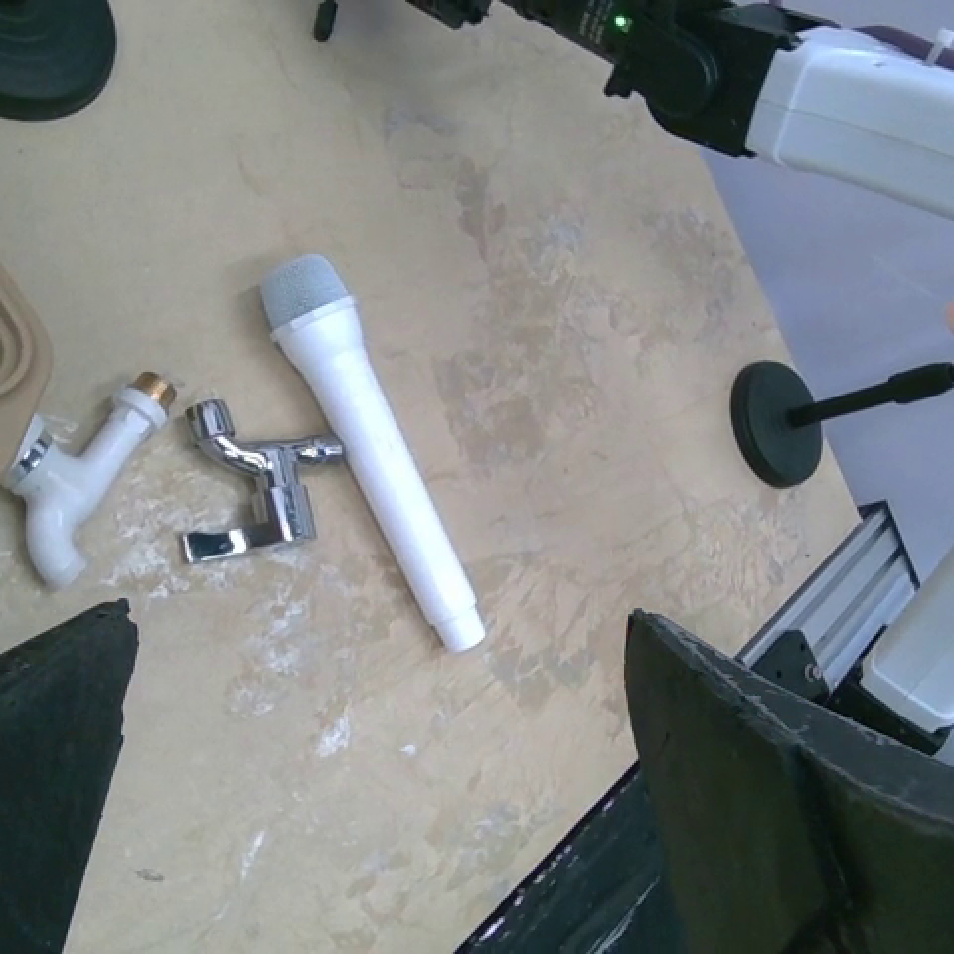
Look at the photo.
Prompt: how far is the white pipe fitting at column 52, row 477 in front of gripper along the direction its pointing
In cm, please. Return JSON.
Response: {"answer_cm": 17.1}

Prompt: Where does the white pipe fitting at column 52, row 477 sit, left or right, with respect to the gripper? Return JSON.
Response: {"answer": "left"}

